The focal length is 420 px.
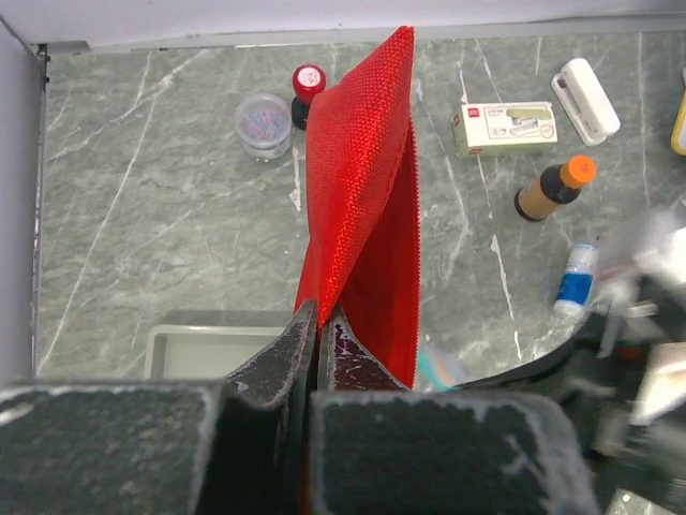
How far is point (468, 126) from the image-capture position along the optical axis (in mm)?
484

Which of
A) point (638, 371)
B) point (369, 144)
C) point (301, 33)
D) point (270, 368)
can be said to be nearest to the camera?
point (270, 368)

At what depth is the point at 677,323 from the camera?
152 millimetres

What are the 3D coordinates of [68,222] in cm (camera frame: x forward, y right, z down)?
(45.3, -29.9, -4.1)

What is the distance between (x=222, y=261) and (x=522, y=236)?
34.8 cm

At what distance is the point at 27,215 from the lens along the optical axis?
0.455 metres

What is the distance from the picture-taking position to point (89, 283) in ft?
1.445

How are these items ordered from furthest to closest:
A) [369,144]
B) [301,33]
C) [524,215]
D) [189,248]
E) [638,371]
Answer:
[301,33] > [524,215] > [189,248] > [638,371] > [369,144]

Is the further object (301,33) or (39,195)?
(301,33)

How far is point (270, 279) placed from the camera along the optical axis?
458mm

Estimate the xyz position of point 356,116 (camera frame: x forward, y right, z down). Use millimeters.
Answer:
(115, 4, -40)

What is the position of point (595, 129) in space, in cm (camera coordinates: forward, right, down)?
(50.6, 30.9, -16.0)

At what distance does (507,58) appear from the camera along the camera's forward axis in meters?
0.553

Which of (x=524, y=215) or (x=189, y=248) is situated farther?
(x=524, y=215)

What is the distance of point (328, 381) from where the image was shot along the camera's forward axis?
0.265 feet

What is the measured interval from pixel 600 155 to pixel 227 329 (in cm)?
50.2

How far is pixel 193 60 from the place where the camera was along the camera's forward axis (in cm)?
51.2

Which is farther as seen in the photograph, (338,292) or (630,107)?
(630,107)

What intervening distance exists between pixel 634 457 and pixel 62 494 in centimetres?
21.4

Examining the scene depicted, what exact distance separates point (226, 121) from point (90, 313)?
261mm

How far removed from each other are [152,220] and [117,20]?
251mm

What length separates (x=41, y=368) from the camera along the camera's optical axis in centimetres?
41.8

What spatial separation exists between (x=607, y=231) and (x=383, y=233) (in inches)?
18.33
